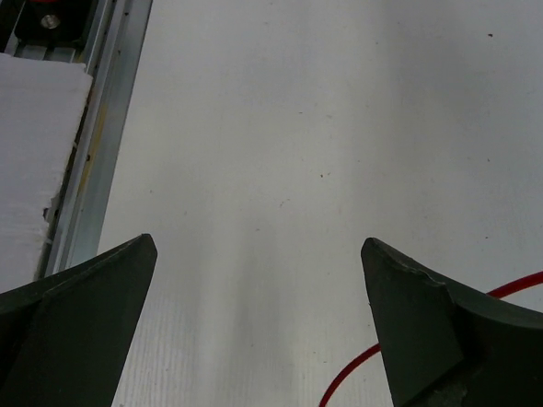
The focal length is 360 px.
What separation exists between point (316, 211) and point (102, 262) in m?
0.240

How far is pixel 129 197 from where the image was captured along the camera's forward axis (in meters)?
0.323

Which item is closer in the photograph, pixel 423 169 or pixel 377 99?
pixel 423 169

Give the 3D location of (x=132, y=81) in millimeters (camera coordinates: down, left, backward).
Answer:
(-127, 144, -374)

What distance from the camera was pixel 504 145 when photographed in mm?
376

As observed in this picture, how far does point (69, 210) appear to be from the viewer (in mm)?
319

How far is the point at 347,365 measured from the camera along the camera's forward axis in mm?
281

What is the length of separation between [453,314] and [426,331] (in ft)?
0.051

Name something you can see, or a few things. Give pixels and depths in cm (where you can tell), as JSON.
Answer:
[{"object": "cable", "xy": [345, 370]}, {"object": "metal rail", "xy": [108, 100], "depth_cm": 36.7}, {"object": "white board", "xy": [24, 164], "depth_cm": 32.5}]

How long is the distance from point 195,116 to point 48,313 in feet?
1.001

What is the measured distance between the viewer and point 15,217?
1.002ft

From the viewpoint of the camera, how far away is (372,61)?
16.08 inches

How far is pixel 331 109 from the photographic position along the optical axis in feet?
1.240

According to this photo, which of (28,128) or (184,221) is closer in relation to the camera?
(184,221)

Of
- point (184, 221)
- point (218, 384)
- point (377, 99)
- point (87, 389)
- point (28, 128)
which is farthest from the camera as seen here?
point (377, 99)

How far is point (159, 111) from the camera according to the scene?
1.184ft

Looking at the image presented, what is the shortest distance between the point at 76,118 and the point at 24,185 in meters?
0.080

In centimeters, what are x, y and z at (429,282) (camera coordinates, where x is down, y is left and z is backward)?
(2.1, -4.3, -9.7)
